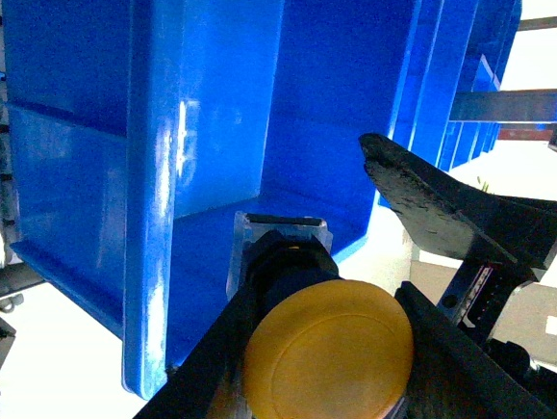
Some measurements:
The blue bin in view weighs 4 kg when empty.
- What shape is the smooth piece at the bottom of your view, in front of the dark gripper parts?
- It is rounded, close to a circle.
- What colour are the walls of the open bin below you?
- Bright blue.
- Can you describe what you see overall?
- You are looking down over a blue bin with raised dividing walls. Dark gripper parts fill the lower and right side of the view, with a rounded orange-yellow piece at the bottom. Pale surfaces and more blue containers can be seen around the edges.
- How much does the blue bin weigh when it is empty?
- 4 kg.
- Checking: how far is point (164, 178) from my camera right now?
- The distance between the lens and point (164, 178) is 0.16 m.
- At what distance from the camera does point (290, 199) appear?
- The z-distance from the camera to point (290, 199) is 0.51 m.
